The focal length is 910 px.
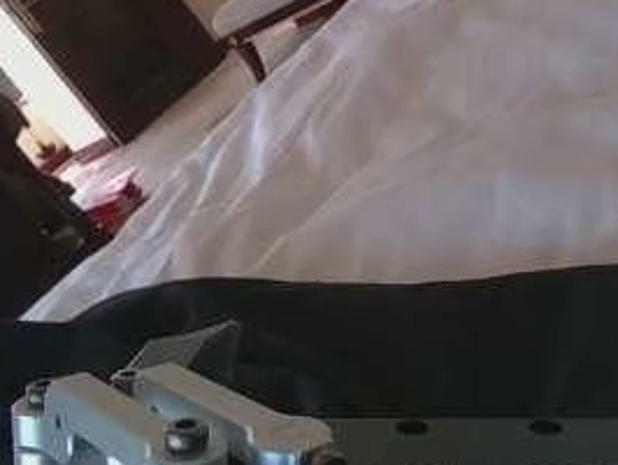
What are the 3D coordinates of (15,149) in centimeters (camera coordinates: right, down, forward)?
(-115.2, -33.5, 372.7)

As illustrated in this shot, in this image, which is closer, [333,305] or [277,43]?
[333,305]

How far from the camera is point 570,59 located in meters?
0.545

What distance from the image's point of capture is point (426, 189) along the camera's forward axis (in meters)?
0.492

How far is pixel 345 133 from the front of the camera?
68.5 centimetres

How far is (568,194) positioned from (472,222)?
0.052 m

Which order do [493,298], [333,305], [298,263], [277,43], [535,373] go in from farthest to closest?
[277,43], [298,263], [333,305], [493,298], [535,373]

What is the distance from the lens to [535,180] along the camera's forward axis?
0.436 meters

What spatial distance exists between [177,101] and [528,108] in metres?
5.000

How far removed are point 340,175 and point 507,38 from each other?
6.19 inches

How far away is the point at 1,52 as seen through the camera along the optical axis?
207.92 inches

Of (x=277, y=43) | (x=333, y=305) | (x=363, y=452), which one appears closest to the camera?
(x=363, y=452)

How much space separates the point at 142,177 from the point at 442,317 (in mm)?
3986

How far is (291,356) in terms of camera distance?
431 millimetres

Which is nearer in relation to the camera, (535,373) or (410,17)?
(535,373)

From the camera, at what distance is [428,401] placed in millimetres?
348

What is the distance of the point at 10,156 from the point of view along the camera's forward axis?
372.4 centimetres

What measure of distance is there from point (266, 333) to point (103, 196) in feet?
11.757

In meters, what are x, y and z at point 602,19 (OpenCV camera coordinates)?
(0.189, -0.136, 0.560)

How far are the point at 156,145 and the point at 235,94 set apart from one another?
1.607ft

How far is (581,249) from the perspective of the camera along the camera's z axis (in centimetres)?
37.7

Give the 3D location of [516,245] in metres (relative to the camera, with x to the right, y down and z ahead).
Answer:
(0.094, 0.006, 0.408)

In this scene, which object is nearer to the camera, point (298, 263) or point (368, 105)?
point (298, 263)
